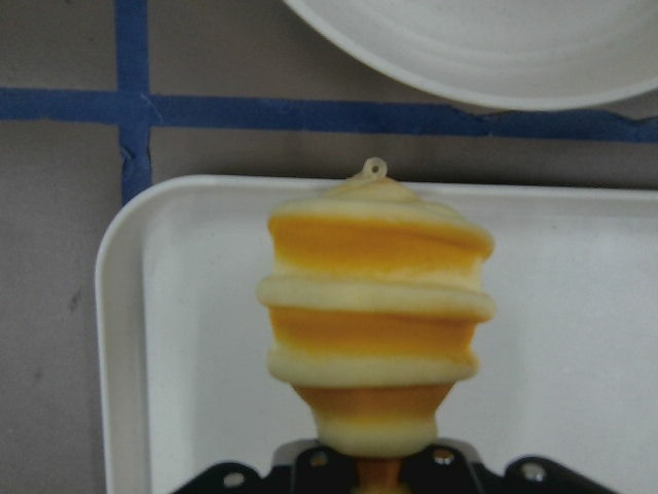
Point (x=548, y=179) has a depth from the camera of 16 cm.
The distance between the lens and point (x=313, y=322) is 11 cm.
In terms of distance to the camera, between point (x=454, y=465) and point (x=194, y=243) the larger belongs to point (x=194, y=243).
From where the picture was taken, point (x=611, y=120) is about 16 cm away.
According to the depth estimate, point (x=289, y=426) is 17 cm from the camera.
